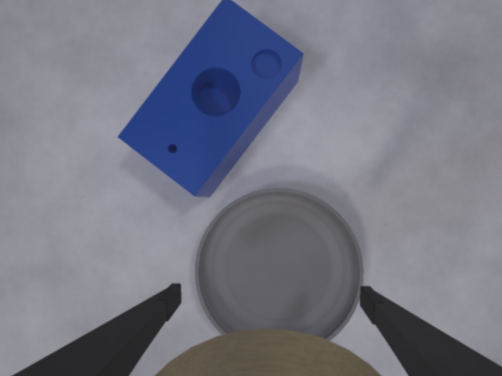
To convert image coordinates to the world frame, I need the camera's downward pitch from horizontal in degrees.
84 degrees.
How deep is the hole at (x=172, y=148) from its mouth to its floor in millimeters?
8 millimetres.
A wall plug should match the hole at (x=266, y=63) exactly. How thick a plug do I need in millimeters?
22 millimetres.
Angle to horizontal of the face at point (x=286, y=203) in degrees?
26 degrees.
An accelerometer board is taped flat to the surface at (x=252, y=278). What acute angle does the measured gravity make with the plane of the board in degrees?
90 degrees.
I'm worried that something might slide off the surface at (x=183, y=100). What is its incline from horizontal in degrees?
0 degrees.
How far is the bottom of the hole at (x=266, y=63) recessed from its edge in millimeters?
4 millimetres.
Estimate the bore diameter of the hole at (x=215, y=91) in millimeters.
35 millimetres.
